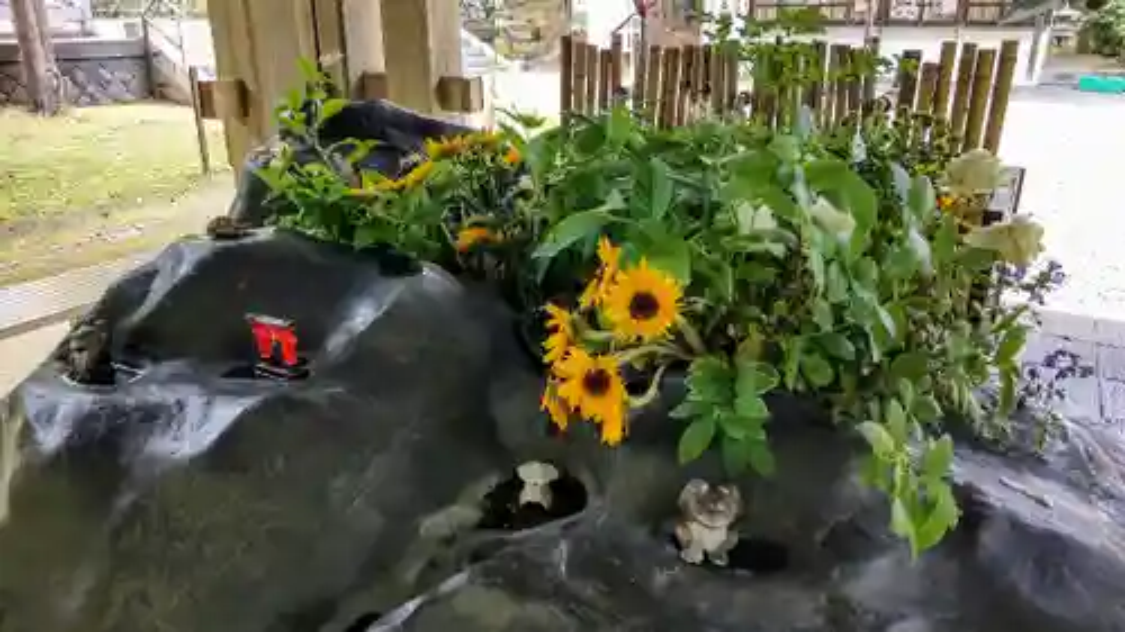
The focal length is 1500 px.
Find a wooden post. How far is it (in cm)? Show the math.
Position in the image: (1002, 93)
Endpoints: (991, 149), (1011, 41)
Span in pixels = sqrt((1011 - 991)^2 + (149 - 41)^2) = 110 px
Physical span ≈ 23.1 cm
Distance from the camera = focal length * physical span / span in pixels = 1500 * 23.1 / 110 = 315.0 cm
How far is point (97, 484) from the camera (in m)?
1.438
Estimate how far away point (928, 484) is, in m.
1.234
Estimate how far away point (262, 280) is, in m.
1.539
